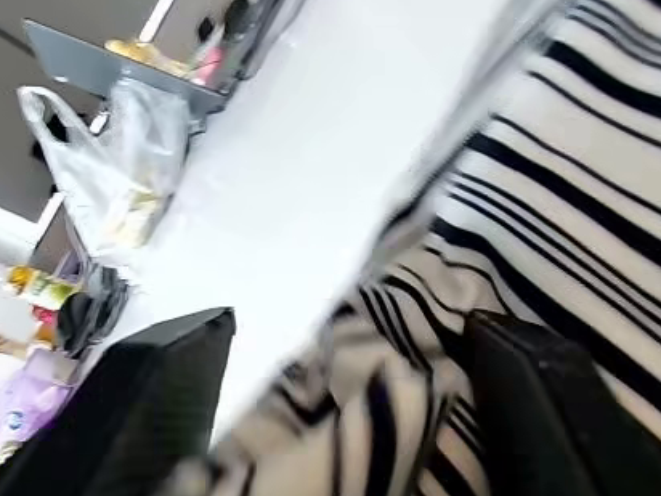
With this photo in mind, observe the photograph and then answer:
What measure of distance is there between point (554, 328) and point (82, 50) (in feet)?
2.40

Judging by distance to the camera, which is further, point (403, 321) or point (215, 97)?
point (215, 97)

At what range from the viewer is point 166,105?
0.75 m

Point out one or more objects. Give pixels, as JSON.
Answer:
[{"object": "plastic bag", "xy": [111, 156]}]

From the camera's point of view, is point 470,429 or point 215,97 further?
point 215,97

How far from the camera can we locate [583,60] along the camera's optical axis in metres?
0.13

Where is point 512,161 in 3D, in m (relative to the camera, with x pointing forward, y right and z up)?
(0.132, 0.050, 0.023)

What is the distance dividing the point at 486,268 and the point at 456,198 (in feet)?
0.10

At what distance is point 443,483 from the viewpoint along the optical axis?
0.08m

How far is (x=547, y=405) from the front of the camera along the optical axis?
2.38 inches

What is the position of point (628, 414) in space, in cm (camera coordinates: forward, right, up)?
(5.9, 3.8, -2.1)

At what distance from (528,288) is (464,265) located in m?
0.02

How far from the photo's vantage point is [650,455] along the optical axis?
0.05 m

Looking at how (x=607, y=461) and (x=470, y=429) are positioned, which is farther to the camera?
(x=470, y=429)

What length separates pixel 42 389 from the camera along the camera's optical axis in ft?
2.25

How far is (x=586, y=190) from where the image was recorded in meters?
0.11

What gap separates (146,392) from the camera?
0.07m
